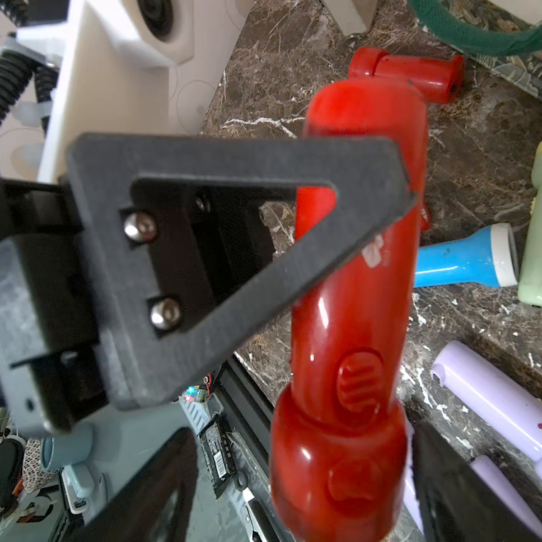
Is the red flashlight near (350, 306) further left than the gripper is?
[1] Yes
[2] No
2
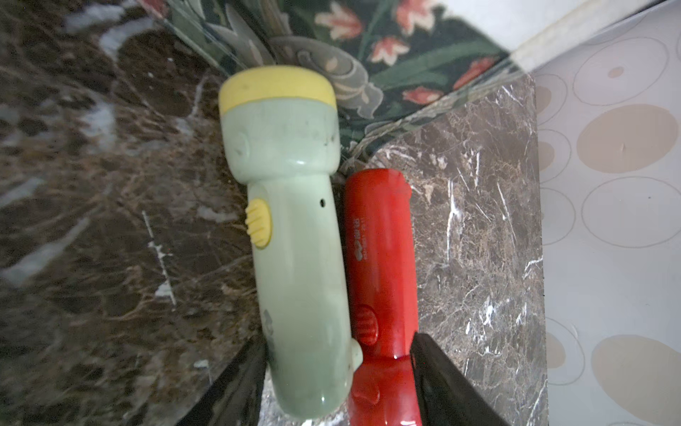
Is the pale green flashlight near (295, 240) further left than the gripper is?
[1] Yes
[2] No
1
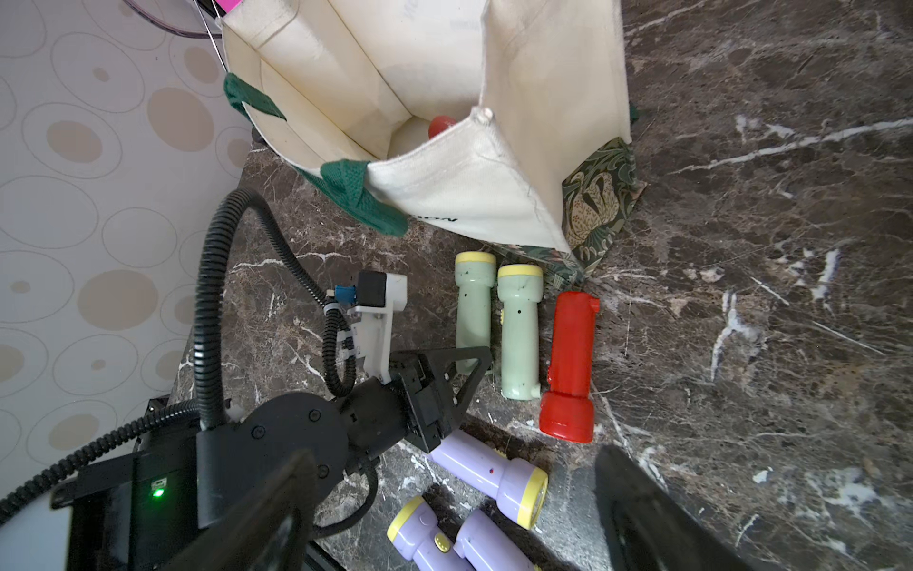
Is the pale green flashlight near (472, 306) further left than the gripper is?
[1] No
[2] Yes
1
